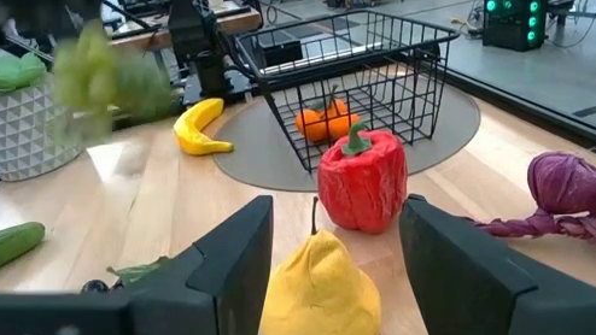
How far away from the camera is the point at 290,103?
67.0cm

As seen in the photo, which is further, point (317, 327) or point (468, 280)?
point (317, 327)

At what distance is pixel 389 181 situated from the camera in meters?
0.315

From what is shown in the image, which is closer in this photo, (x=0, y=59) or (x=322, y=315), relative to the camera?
(x=322, y=315)

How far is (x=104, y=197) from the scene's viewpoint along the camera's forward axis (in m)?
0.501

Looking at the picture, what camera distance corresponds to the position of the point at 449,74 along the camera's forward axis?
61.6 cm

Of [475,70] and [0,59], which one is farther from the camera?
[475,70]

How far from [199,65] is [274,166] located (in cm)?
32.2

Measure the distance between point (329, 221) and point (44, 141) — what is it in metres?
0.482

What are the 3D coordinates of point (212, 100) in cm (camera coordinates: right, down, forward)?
(-14.6, -11.6, 66.8)

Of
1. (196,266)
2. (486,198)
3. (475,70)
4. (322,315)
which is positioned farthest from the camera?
(475,70)

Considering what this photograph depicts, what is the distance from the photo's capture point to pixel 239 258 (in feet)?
0.227

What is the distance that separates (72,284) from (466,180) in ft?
1.263

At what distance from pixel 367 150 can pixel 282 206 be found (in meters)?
0.127

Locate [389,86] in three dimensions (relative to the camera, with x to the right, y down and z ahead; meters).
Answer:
(0.159, -0.142, 0.671)

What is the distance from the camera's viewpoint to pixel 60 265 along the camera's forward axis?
386mm

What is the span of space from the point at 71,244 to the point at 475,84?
558 millimetres

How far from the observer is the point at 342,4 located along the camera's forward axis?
5.596m

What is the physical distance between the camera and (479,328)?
0.069m

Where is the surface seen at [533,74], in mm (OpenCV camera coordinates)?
(1911, -756, 3058)

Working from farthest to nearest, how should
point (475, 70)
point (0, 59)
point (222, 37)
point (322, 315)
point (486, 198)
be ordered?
point (475, 70)
point (222, 37)
point (0, 59)
point (486, 198)
point (322, 315)

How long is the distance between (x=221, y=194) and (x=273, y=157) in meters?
0.090

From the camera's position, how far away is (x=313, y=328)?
219mm
